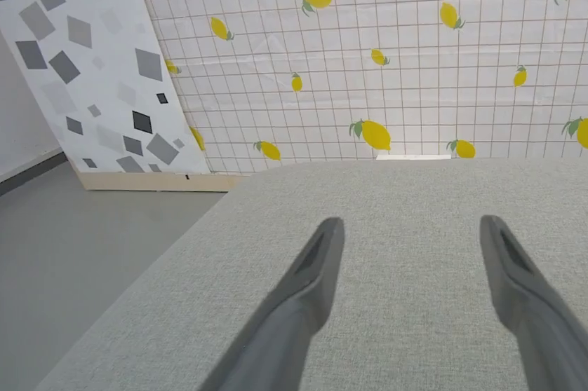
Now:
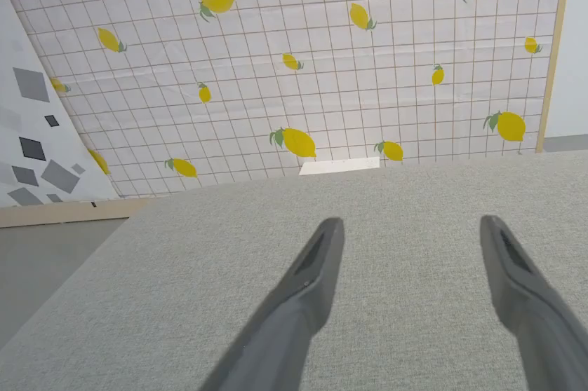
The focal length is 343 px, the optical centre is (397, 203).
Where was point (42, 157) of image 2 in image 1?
[149, 130]
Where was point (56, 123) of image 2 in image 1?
[165, 101]
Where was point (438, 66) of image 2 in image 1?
[521, 67]
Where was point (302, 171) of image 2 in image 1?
[374, 163]
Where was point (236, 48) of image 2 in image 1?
[329, 42]
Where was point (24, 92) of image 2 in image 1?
[142, 70]
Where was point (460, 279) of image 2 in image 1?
[564, 262]
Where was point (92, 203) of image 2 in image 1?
[186, 176]
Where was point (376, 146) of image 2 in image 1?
[449, 143]
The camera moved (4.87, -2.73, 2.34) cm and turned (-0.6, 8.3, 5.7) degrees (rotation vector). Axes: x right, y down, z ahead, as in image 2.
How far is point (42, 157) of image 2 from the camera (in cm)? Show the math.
Same point in image 1: (149, 130)
Lens distortion: too large to triangulate
Estimated depth ≈ 95.3 cm
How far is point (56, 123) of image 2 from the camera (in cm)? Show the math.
Same point in image 1: (165, 101)
Lens distortion: too large to triangulate
Estimated depth ≈ 89.7 cm
